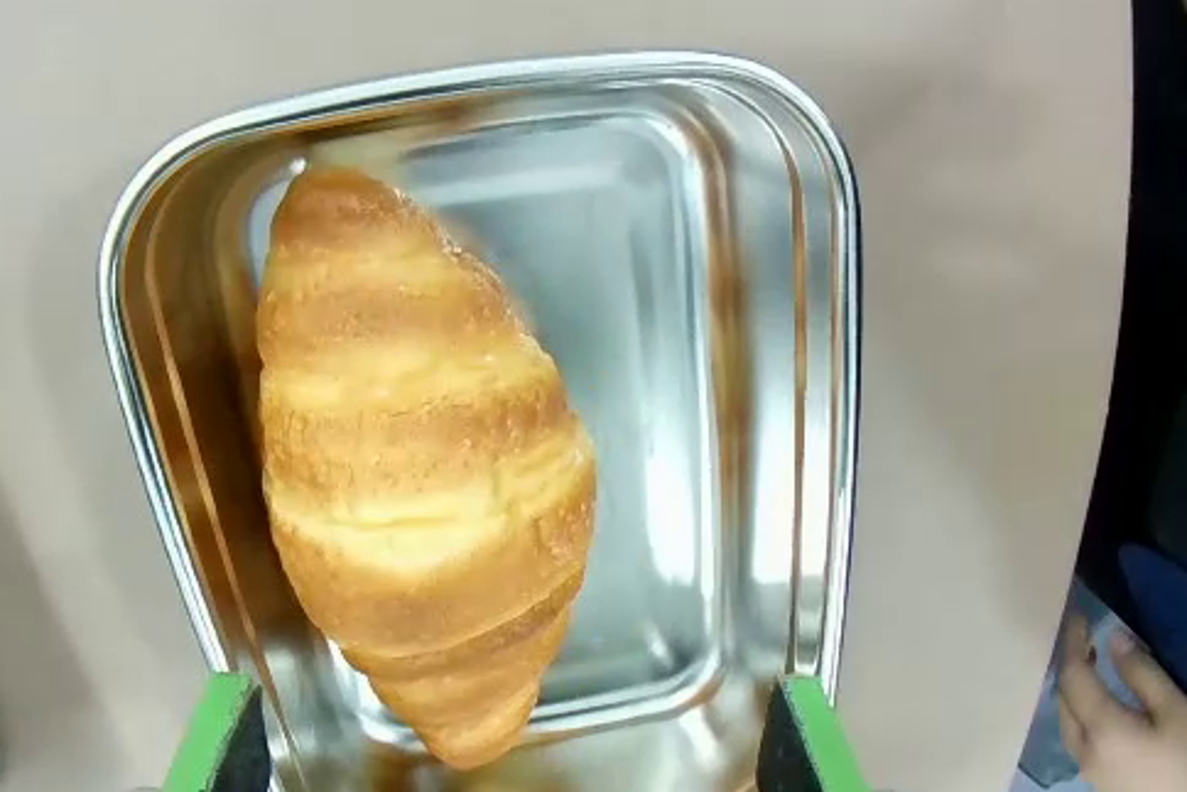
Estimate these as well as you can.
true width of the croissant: 7 cm
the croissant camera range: 16 cm
